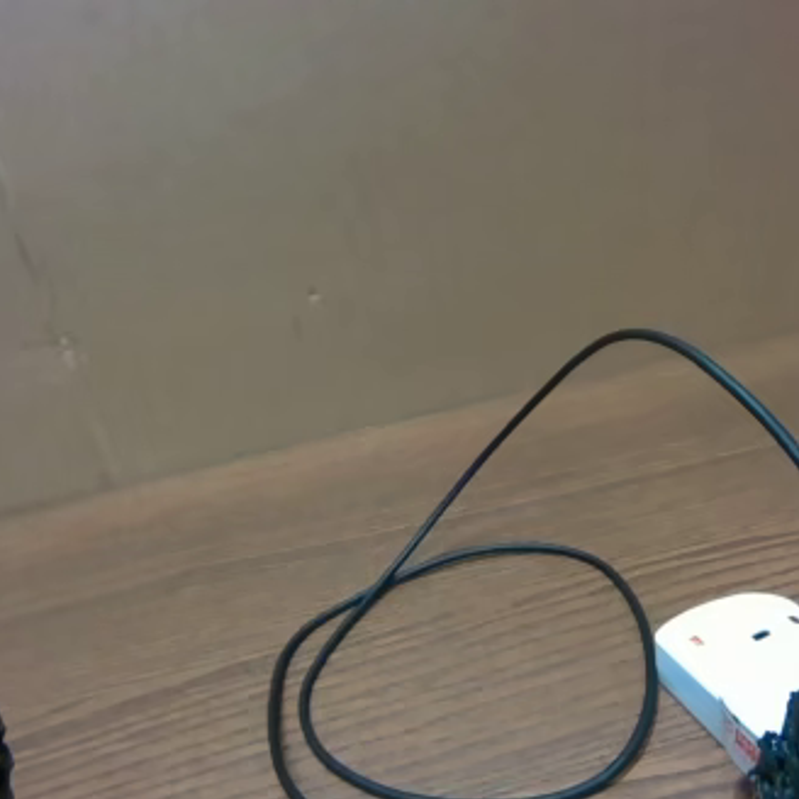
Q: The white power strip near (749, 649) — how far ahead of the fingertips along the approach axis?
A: 177 mm
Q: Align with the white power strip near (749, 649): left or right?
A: right
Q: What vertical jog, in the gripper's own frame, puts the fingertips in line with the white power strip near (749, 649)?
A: down by 135 mm
